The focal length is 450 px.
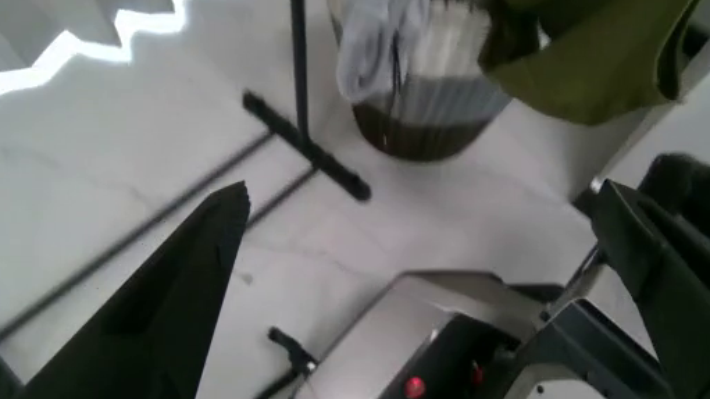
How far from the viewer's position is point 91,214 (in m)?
0.997

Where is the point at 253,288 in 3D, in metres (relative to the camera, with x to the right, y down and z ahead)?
(-0.203, 0.181, 0.928)

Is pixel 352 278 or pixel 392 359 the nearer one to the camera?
pixel 392 359

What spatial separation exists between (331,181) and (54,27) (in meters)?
0.781

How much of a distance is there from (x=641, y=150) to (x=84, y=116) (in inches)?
49.95

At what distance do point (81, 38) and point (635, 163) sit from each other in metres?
1.370

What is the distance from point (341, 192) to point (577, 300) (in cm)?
67.6

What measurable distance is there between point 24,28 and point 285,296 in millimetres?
879

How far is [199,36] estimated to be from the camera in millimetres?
1272

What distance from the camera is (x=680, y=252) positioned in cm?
15.6

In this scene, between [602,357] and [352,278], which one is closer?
[602,357]

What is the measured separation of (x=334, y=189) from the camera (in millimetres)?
1052

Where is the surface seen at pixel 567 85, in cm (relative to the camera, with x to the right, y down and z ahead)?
(21.1, -11.3, 43.2)

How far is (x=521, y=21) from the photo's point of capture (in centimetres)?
62.5

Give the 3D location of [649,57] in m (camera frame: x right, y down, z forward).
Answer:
(0.243, -0.117, 0.355)

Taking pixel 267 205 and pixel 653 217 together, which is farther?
pixel 267 205

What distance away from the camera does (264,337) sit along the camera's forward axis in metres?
0.883

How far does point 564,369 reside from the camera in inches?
16.43

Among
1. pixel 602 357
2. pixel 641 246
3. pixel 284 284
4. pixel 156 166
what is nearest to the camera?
pixel 641 246

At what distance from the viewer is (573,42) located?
16.60 inches

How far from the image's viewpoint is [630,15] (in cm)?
36.6

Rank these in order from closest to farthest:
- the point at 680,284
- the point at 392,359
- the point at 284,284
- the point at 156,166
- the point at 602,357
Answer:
the point at 680,284
the point at 602,357
the point at 392,359
the point at 284,284
the point at 156,166

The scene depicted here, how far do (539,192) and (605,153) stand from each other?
0.244m
